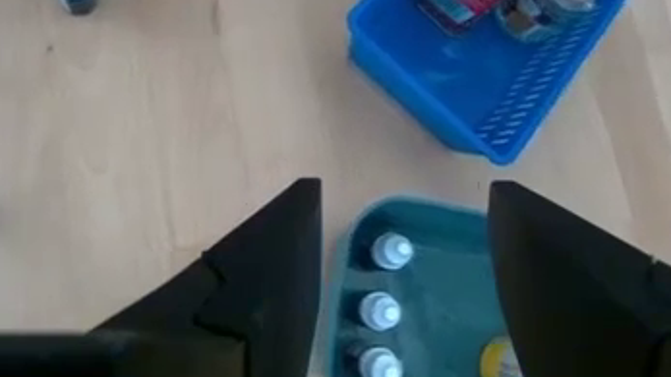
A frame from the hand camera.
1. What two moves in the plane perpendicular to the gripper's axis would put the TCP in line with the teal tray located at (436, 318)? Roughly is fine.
Move 0.03 meters right and 0.18 meters down.
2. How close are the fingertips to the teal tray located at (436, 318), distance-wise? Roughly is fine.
It's 0.26 meters.
